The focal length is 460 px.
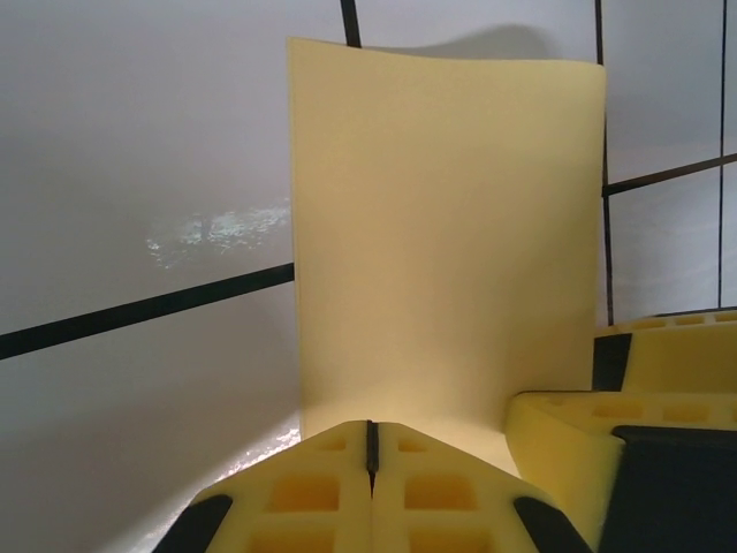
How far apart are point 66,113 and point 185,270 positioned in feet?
0.107

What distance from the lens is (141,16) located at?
0.080 metres

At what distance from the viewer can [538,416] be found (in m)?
0.112

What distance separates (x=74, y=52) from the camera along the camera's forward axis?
0.075 metres

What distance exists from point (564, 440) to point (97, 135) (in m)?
0.109

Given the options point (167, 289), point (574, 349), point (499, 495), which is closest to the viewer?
point (499, 495)

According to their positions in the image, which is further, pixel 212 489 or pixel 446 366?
pixel 446 366

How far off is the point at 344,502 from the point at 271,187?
6.3 centimetres

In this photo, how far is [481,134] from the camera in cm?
12.3

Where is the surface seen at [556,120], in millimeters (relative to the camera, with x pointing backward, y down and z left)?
(-132, -46, -56)

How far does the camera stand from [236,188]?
0.092 m

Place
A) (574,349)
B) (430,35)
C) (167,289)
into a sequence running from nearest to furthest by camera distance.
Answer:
(167,289) < (430,35) < (574,349)

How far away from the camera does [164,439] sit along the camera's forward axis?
89mm

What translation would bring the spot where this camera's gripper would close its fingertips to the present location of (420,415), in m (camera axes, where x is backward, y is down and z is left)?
(-0.031, 0.003, -0.013)

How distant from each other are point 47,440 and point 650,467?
107 mm

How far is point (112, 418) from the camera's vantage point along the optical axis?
0.084 metres

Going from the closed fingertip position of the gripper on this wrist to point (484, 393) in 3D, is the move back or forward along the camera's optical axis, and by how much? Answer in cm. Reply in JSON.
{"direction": "forward", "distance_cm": 4.1}

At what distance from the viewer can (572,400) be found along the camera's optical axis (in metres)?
0.112

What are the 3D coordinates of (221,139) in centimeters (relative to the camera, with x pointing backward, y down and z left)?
(-8.9, -2.7, 2.9)

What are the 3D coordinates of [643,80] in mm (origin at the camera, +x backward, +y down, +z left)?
(-170, -75, -104)

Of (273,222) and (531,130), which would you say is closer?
(273,222)

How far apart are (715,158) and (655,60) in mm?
70

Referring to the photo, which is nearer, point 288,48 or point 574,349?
point 288,48

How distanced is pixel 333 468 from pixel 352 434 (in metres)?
0.012

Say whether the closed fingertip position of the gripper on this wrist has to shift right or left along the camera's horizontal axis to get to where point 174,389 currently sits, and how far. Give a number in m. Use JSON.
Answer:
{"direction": "left", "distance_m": 0.039}

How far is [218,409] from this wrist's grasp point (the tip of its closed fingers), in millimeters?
33

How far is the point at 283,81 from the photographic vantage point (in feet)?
0.311
